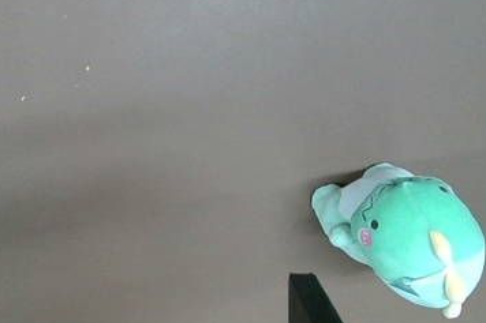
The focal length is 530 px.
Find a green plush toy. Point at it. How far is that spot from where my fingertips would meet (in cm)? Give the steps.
Where the fingertips would meet: at (133, 285), depth ≈ 16.4 cm
Green plush toy: at (400, 221), depth ≈ 43.9 cm
Forward = object depth - fingertip depth = 43.9 - 16.4 = 27.5 cm
Right of the fingertips ≈ 20.5 cm
Down from the fingertips ≈ 4.7 cm
Distance = √(forward² + right² + down²) = √(27.5² + 20.5² + 4.7²) = 34.6 cm
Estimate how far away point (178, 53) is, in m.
0.592
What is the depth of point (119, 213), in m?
0.611
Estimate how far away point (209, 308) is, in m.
0.623
